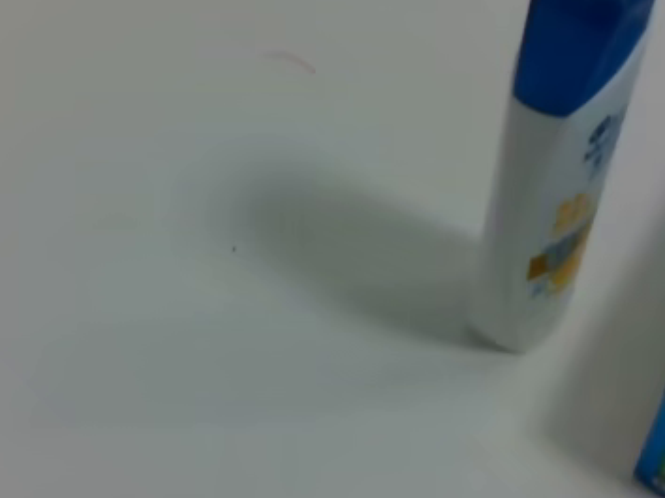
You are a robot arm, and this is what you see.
Distance of the surface at (177, 297) from the lens? (Unit: centimetres) No need to be exact. Return JSON.

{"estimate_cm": 48}

So how far is the shampoo bottle at pixel (568, 134) from the surface at (177, 297)? (Unit: centimetres) No need to be exact. Return JSON.

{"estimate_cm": 19}

in the picture how much farther away the surface at (4, 151) is than the surface at (588, 164)
(Unit: centimetres) No need to be exact. Return JSON.

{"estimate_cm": 15}

What's the distance to the surface at (449, 410) from the camera position? (Unit: centimetres) No need to be exact. Return JSON.

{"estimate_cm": 45}

